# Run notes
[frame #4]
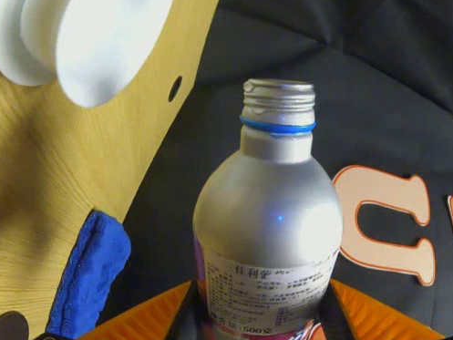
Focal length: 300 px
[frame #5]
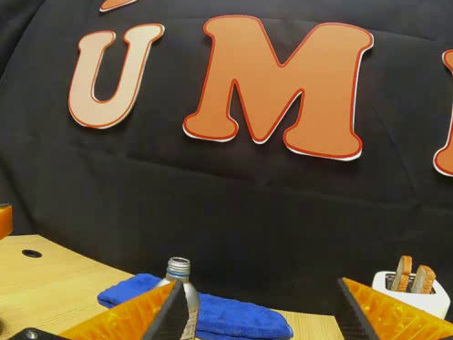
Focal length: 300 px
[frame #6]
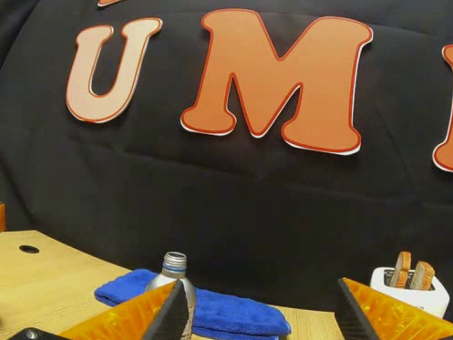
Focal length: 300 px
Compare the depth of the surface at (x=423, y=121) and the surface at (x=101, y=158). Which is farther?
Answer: the surface at (x=101, y=158)
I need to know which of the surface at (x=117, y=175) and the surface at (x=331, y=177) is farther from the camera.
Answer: the surface at (x=117, y=175)
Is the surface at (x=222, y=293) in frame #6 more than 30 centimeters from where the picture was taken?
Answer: yes
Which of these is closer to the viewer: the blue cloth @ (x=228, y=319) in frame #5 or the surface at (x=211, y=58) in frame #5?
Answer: the blue cloth @ (x=228, y=319) in frame #5
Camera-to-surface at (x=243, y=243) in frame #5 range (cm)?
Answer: 57.5 centimeters
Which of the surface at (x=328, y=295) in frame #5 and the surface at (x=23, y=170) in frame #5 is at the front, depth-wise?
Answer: the surface at (x=328, y=295) in frame #5
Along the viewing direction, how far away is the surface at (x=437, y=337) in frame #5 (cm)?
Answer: 7.0 centimeters
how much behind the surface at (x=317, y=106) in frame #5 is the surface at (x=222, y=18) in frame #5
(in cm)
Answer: 8.3 centimeters
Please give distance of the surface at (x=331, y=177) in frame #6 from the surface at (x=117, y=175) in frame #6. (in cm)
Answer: 46.4 centimeters
